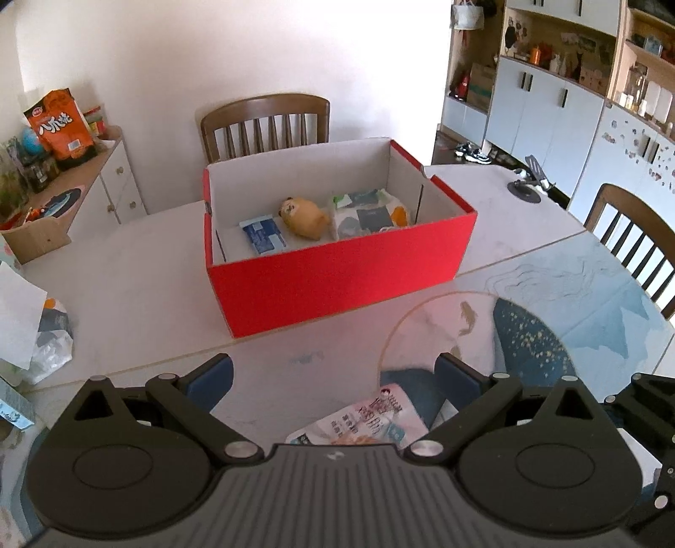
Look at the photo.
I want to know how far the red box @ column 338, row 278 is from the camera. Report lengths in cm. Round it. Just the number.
31

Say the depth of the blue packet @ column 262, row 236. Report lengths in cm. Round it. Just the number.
42

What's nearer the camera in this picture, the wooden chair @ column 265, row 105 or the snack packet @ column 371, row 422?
snack packet

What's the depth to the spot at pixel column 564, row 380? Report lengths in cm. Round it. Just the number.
8

